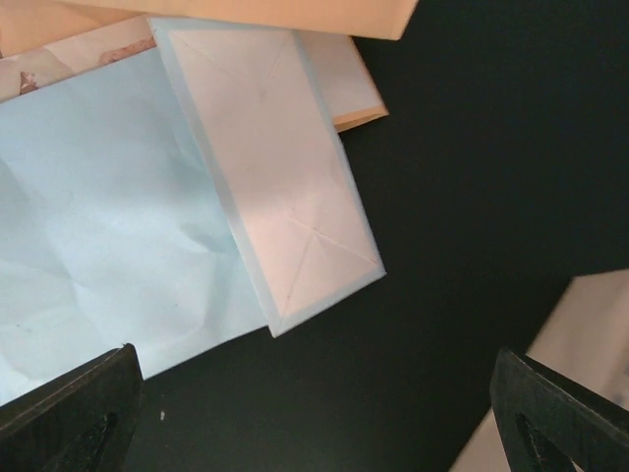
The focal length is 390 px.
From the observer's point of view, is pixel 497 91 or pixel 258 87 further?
pixel 497 91

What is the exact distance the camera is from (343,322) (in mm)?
301

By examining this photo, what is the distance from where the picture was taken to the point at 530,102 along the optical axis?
34.4cm

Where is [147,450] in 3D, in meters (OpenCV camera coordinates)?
(-0.122, 0.154, 0.278)

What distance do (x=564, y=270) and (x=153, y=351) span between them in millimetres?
323

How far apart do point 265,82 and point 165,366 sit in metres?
0.205

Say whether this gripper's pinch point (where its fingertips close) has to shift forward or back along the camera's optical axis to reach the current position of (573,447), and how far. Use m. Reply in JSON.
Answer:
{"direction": "back", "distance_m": 0.030}

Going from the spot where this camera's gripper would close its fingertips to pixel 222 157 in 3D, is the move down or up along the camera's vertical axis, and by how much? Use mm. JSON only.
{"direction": "up", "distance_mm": 84}

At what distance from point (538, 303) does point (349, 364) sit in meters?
0.161

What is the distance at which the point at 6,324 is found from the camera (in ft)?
0.738

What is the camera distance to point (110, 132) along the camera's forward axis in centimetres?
26.1

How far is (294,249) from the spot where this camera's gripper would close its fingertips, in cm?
16.6

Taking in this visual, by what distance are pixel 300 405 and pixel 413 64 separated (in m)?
0.306

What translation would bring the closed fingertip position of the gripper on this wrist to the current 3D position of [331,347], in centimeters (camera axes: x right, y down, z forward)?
(1.2, 5.0, 20.1)

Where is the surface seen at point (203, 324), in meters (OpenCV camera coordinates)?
(-0.078, 0.059, 0.268)

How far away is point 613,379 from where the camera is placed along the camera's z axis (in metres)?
0.222

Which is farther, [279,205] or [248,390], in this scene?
[248,390]

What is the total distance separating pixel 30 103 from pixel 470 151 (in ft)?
1.108

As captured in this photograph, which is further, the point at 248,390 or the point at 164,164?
the point at 248,390

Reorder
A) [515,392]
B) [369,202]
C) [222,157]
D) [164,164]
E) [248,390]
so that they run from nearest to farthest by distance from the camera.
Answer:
1. [515,392]
2. [222,157]
3. [164,164]
4. [248,390]
5. [369,202]

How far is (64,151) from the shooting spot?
25.9 cm

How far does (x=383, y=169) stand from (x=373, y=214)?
41mm

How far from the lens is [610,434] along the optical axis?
0.058 meters

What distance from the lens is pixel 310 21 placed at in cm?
27.1

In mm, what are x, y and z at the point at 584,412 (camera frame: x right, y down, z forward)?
(44, 29, 63)

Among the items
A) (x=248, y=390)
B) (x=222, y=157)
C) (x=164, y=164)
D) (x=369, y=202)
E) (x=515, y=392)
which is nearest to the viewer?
(x=515, y=392)

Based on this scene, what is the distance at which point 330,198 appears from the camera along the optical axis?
28.1 centimetres
